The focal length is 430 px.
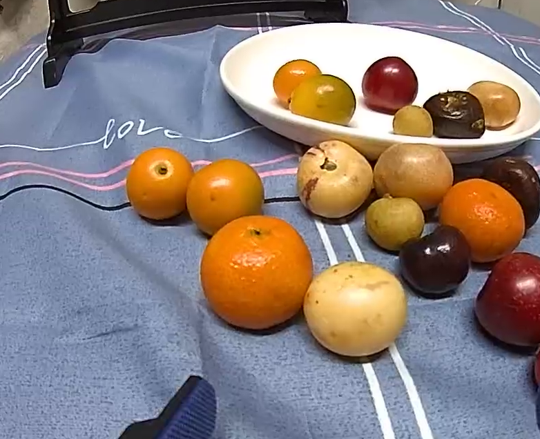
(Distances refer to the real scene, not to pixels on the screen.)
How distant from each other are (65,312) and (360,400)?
0.135 metres

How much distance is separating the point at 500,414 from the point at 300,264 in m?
0.099

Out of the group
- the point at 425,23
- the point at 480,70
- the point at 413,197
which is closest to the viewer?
the point at 413,197

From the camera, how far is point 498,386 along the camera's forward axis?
14.4 cm

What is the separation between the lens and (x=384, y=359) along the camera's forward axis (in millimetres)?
160

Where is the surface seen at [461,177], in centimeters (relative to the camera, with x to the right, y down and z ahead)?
(12.1, -2.9, 25.1)

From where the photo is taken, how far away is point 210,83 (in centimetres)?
34.2

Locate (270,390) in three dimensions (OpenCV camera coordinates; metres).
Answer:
(-0.002, 0.063, 0.150)

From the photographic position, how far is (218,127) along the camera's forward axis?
30.1 cm

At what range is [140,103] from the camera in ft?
1.066

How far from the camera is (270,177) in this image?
0.252m

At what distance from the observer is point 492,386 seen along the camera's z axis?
144 millimetres

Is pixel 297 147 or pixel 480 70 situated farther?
pixel 480 70

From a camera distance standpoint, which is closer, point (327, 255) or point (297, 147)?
point (327, 255)

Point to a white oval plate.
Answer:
[235,74]

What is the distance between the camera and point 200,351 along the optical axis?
0.155 m

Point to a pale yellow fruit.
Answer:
(355,307)

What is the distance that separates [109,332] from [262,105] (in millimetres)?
153

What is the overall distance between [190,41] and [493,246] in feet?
1.310
